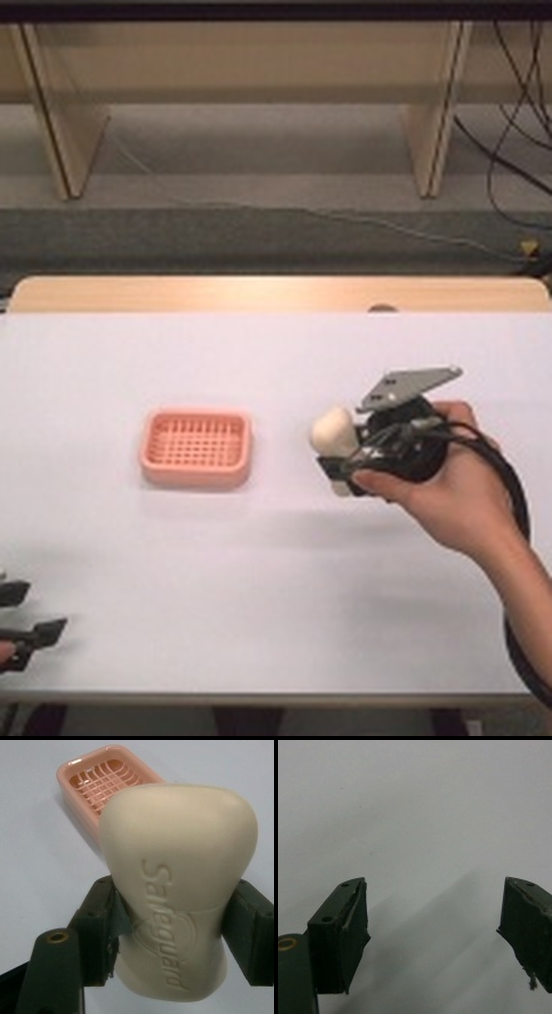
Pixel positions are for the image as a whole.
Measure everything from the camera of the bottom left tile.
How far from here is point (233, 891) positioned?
8.5 cm

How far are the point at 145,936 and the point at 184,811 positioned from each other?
0.04m

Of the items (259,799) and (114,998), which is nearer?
(114,998)

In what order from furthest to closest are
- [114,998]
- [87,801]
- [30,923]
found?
[87,801]
[30,923]
[114,998]

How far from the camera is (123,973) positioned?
104mm

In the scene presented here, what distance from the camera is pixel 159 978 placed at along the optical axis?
0.303ft

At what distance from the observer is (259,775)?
0.29 m

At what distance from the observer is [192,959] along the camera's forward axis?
87 millimetres

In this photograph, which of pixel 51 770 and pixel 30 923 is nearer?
pixel 30 923

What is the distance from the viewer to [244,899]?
0.262 feet

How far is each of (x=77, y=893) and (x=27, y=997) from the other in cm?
17.9

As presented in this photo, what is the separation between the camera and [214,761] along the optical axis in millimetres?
308

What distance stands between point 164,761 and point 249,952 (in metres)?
0.29

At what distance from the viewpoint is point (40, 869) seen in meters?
0.24

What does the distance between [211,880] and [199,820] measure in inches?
0.75

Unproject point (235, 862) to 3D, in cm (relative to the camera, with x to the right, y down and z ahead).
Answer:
(3.0, -0.4, 7.5)

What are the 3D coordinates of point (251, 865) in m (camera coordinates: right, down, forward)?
(0.109, -0.011, 0.230)
